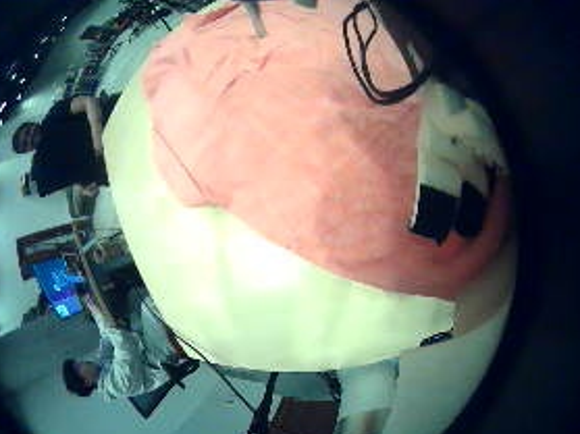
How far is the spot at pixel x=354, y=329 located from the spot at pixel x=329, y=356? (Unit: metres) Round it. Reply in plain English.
Estimated: 0.06 metres.
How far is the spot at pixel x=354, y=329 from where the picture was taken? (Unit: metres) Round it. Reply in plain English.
It's roughly 0.16 metres from the lens.
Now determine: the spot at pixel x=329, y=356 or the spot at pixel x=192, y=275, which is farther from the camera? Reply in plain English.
That's the spot at pixel x=192, y=275.
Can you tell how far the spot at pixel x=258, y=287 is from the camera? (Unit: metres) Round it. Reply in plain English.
Its depth is about 0.18 metres.
